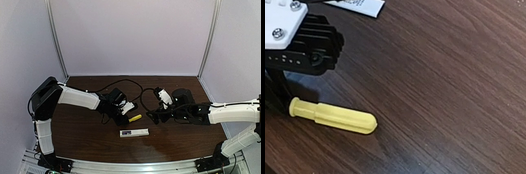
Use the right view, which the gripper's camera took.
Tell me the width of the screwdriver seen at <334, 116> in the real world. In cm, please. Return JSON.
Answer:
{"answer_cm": 1.9}
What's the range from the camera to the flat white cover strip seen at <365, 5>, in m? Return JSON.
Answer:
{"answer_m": 0.338}
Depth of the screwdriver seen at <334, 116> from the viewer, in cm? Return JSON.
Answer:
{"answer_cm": 24.7}
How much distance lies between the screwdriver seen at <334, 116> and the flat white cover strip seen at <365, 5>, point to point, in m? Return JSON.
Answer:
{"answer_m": 0.151}
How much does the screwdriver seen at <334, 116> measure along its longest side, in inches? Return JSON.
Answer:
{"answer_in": 3.3}
